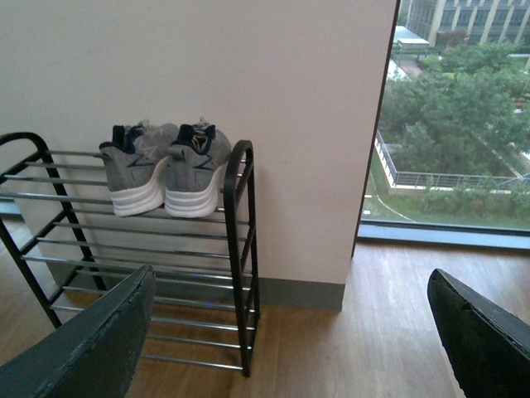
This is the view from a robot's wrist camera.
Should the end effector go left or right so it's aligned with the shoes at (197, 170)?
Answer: Left
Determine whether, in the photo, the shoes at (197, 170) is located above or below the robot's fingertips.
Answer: Above
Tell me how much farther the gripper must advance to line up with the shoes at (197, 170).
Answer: 38.5 centimeters
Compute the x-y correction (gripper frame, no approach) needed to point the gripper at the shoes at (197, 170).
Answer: Left: 11.3 centimeters, down: 14.0 centimeters
